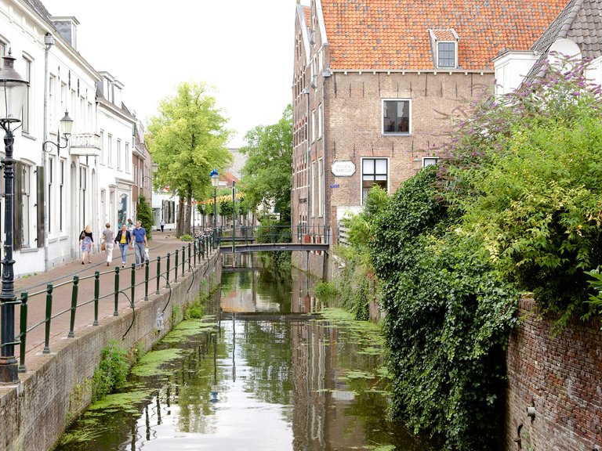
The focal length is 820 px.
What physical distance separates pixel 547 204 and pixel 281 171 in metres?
54.0

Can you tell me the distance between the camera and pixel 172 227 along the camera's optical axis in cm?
7966

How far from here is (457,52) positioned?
31.5 m

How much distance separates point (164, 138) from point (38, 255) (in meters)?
27.7

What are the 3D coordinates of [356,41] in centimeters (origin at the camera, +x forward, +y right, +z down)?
(3230, 218, -730)

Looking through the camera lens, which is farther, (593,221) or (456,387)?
(456,387)

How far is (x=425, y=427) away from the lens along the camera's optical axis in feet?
32.2

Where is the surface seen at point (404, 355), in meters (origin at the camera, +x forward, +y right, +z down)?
(11.09, 1.41, 1.76)

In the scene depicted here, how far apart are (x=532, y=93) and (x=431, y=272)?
143 inches

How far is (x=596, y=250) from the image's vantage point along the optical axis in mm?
6634

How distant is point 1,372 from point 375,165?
25927 mm

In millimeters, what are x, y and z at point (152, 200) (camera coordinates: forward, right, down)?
(72290, -13115, -2181)

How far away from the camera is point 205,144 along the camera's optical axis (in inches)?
1931

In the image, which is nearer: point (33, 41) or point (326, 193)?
point (33, 41)

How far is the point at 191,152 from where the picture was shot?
4827cm

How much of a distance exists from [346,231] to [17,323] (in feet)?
43.1

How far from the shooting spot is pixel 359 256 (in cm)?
2050

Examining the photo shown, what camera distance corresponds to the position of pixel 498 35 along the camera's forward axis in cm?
3244

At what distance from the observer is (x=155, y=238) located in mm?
52167

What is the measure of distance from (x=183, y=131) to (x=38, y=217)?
89.7ft

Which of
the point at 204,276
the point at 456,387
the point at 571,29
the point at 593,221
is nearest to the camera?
the point at 593,221

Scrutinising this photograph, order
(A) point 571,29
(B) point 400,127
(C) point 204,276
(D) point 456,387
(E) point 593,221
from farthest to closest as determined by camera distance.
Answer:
(B) point 400,127 → (C) point 204,276 → (A) point 571,29 → (D) point 456,387 → (E) point 593,221

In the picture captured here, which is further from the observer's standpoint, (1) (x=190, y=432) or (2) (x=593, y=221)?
(1) (x=190, y=432)
